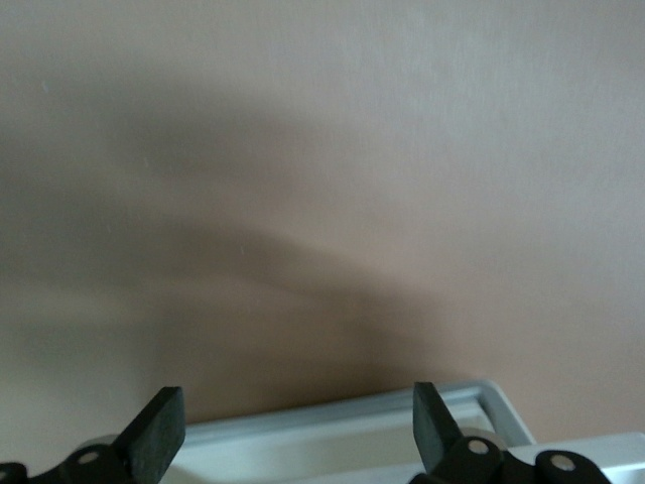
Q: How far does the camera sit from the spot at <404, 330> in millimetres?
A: 276 mm
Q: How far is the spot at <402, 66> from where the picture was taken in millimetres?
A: 210 mm
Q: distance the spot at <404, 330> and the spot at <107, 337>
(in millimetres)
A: 211 mm
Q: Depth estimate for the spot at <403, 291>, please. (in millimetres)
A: 264 mm
